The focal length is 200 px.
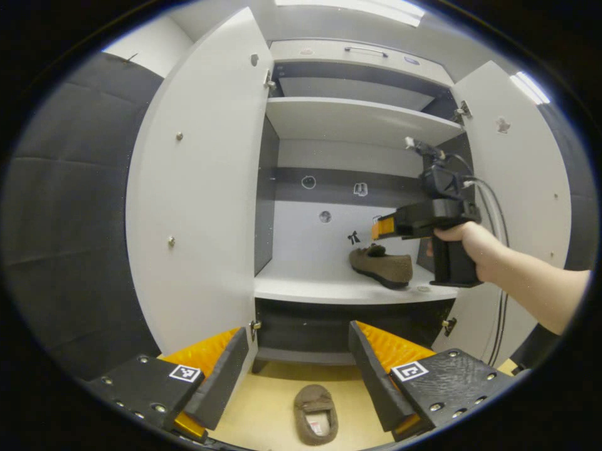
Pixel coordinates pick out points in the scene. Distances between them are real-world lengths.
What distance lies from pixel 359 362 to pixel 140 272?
166 mm

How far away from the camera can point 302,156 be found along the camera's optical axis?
600mm

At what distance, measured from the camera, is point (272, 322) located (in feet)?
1.675

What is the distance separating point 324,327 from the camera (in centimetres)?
49.9

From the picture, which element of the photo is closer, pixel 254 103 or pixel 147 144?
pixel 147 144

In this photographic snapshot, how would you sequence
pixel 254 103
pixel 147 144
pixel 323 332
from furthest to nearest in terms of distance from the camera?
pixel 323 332
pixel 254 103
pixel 147 144

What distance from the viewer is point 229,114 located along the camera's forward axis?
209 millimetres

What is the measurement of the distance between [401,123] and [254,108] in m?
0.337

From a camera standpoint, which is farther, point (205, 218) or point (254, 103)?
point (254, 103)

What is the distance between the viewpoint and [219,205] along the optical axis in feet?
0.735

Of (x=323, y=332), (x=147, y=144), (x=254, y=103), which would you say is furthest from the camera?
(x=323, y=332)

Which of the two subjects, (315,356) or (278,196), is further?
(278,196)

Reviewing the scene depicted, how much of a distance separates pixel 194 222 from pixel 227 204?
0.076m

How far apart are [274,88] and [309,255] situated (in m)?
0.548

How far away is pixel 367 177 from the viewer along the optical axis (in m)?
0.588

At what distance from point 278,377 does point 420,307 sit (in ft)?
1.532

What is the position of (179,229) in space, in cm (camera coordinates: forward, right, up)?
(15.3, -10.6, -0.4)

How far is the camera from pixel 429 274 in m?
0.478

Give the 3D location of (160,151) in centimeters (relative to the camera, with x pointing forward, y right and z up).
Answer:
(11.4, -10.5, 6.4)

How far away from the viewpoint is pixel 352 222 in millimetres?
606

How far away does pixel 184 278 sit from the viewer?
0.160 m

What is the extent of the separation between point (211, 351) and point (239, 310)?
22.1cm

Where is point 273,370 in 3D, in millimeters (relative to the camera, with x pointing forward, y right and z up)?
(408, -71, -452)
